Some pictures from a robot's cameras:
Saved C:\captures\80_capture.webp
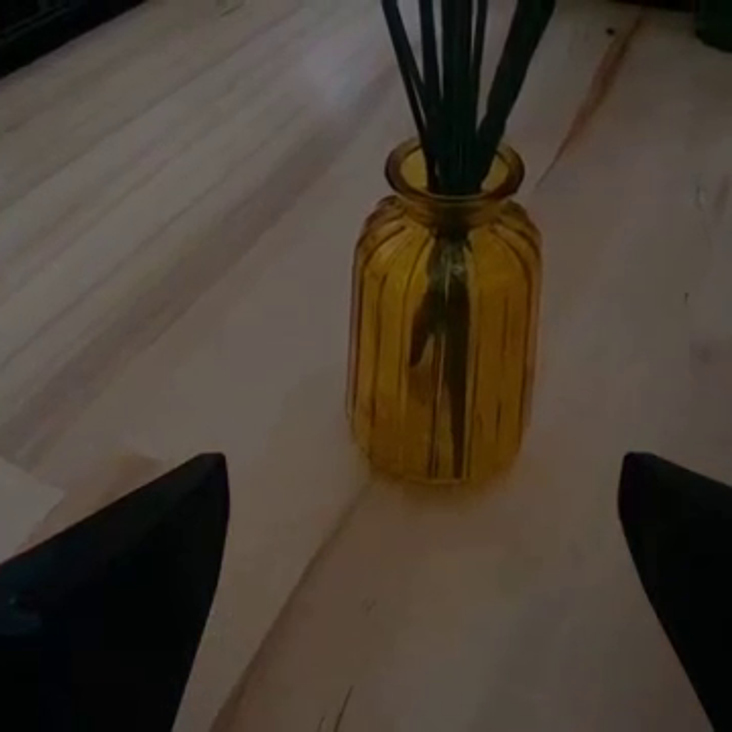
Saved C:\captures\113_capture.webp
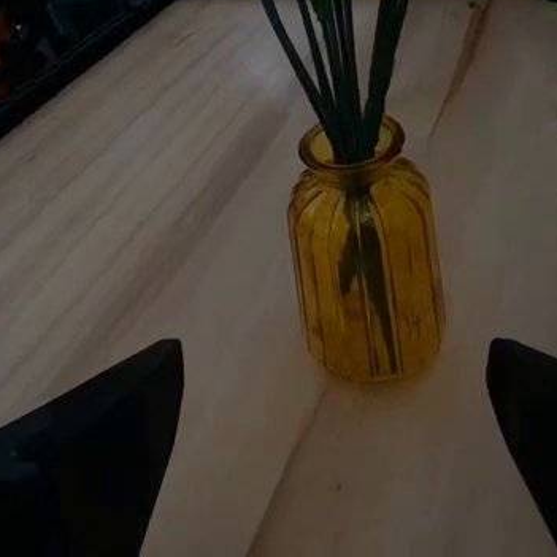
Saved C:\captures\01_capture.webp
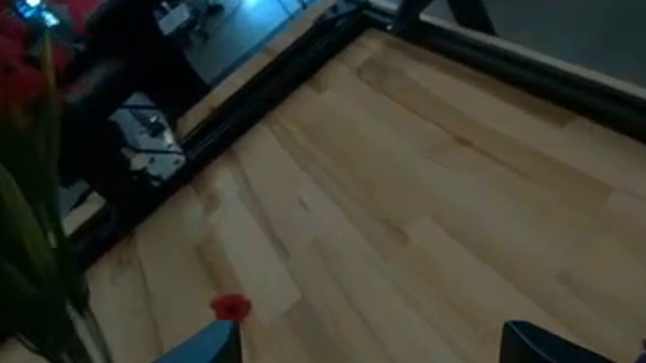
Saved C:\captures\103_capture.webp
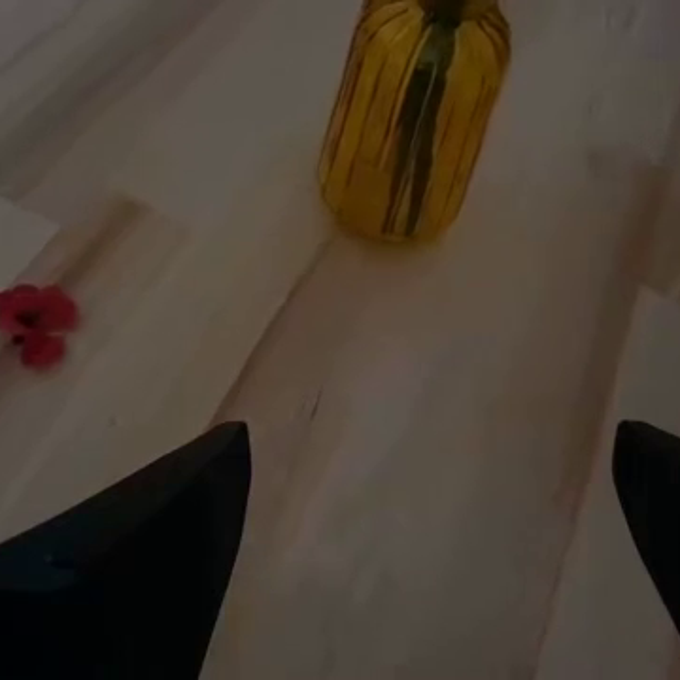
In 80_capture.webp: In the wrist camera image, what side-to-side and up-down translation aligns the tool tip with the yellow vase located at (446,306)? Right 0.012 m and up 0.008 m
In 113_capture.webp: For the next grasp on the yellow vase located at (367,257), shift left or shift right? Right
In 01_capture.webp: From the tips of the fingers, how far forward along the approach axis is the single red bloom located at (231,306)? ~0.370 m
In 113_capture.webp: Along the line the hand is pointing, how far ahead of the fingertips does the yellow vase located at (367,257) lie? ~0.089 m
